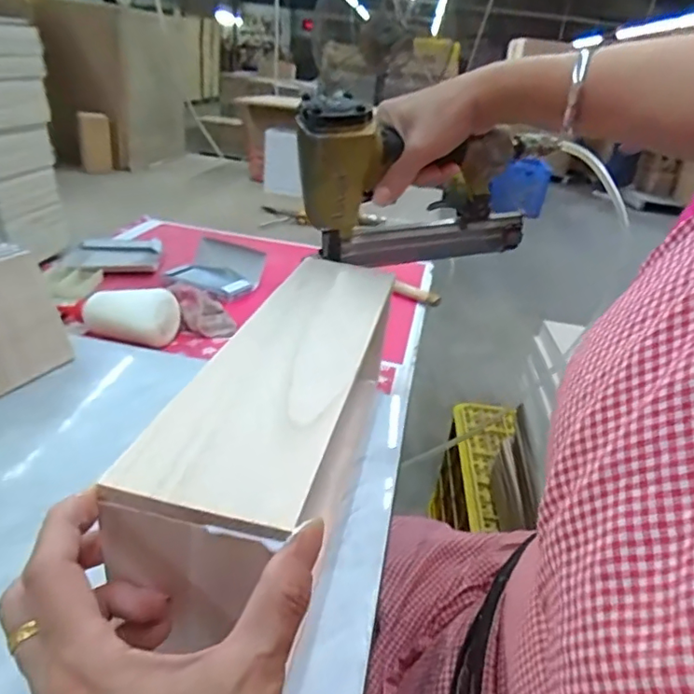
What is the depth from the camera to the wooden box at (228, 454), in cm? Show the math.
Edge pixels: (391, 279), (110, 574)
Real span across the view ≈ 27.7 cm
Span in the image = √((391 − 110)² + (574 − 279)²) = 407 px
Focal length ≈ 550 px
Depth = focal length × real span / span in the image = 550 × 27.7 / 407 = 37.4 cm
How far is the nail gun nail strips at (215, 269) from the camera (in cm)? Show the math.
Edge pixels: (175, 267), (252, 291)
Real span across the view ≈ 11.9 cm
Span in the image = √((252 − 175)² + (291 − 267)²) = 81 px
Depth = focal length × real span / span in the image = 550 × 11.9 / 81 = 80.8 cm
